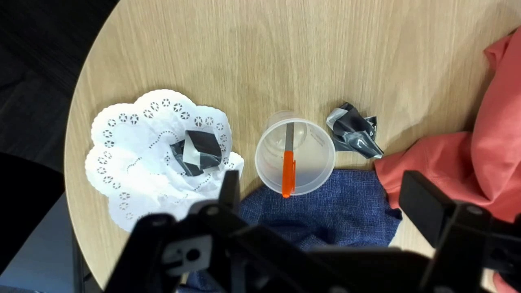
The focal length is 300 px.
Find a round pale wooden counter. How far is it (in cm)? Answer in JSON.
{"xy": [260, 61], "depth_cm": 40.6}
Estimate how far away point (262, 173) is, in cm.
34.7
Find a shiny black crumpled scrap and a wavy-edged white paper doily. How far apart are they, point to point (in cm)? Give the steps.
Shiny black crumpled scrap: pixel (352, 130), depth ≈ 42.3 cm
Wavy-edged white paper doily: pixel (122, 162), depth ≈ 43.5 cm
Difference across the image ≈ 33.4 cm
Depth difference = 43.5 - 42.3 = 1.2 cm
Total distance = √(difference across the image² + depth difference²) = √(33.4² + 1.2²) = 33.4 cm
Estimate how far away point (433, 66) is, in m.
0.416
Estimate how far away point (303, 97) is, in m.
0.425
